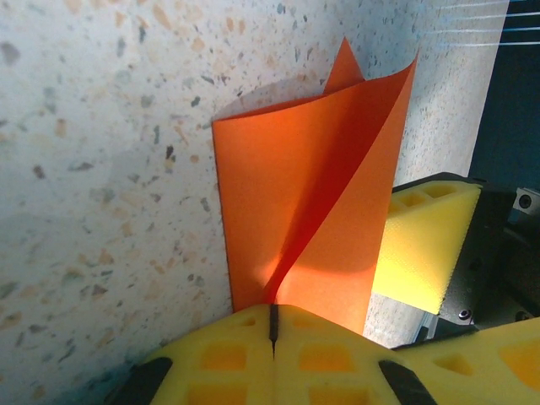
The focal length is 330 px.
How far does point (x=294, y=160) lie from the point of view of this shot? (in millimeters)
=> ~84 millimeters.
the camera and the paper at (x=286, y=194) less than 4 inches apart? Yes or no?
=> Yes.
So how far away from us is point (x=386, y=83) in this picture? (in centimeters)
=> ~10 centimeters.
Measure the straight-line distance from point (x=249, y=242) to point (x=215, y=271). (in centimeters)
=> ~1 centimeter.
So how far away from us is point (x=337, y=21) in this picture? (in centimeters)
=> ~9 centimeters.
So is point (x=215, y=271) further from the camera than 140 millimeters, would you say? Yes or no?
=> No.
